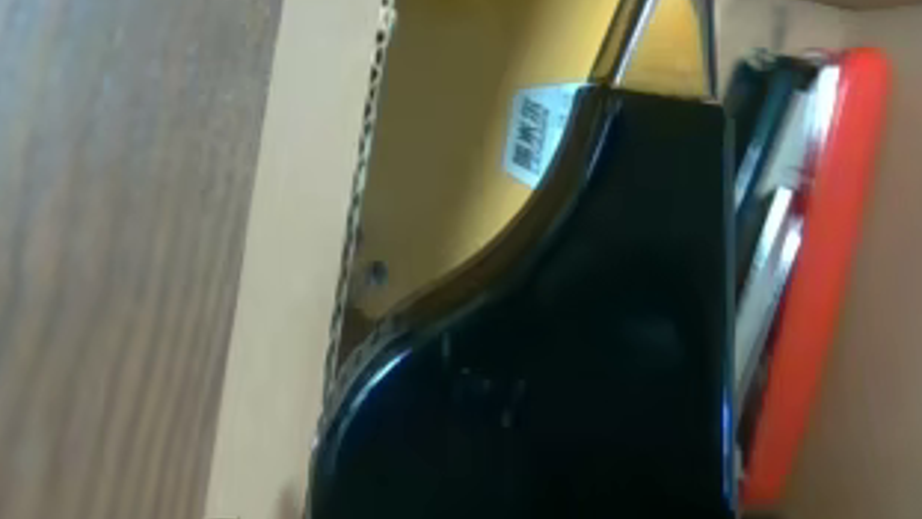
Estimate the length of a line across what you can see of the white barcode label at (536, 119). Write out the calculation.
Real size ≈ 1.9 cm
Endpoints: (516, 177), (548, 88)
Size in pixels = √((548 − 516)² + (177 − 88)²) = 95 px
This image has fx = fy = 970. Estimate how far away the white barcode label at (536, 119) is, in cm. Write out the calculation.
Distance = focal length × real size ÷ size in pixels = 970 × 1.9 ÷ 95 = 19.4 cm
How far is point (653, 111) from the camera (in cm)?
8.0
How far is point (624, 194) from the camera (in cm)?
8.0
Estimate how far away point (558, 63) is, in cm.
19.0
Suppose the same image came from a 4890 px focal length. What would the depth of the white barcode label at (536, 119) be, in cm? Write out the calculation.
Distance = focal length × real size ÷ size in pixels = 4890 × 1.9 ÷ 95 = 97.8 cm
